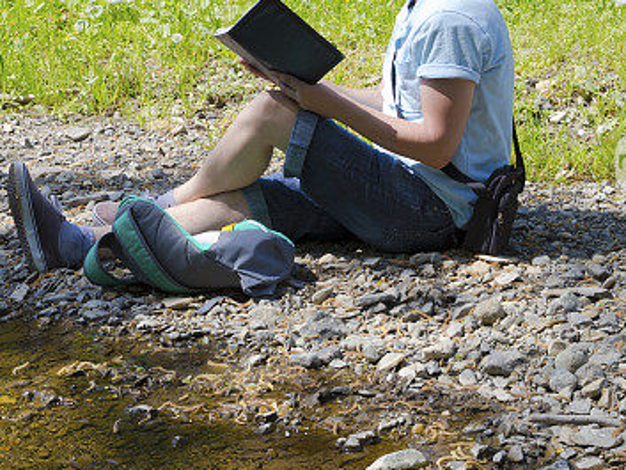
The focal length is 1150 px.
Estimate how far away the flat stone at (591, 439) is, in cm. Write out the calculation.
Opposite edges: (562, 435), (620, 439)
Real span ≈ 16.6 cm
Span in pixels = √((620 - 562)² + (439 - 435)²) = 58 px
Distance = focal length · real span / span in pixels = 1150 · 16.6 / 58 = 329.1 cm
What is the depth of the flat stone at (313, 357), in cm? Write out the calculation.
Opposite edges: (288, 361), (337, 355)
Real span ≈ 17.0 cm
Span in pixels = √((337 - 288)² + (361 - 355)²) = 49 px
Distance = focal length · real span / span in pixels = 1150 · 17.0 / 49 = 399.0 cm
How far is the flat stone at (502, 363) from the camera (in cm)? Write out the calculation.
Opposite edges: (481, 362), (521, 363)
Real span ≈ 13.4 cm
Span in pixels = √((521 - 481)² + (363 - 362)²) = 40 px
Distance = focal length · real span / span in pixels = 1150 · 13.4 / 40 = 385.2 cm
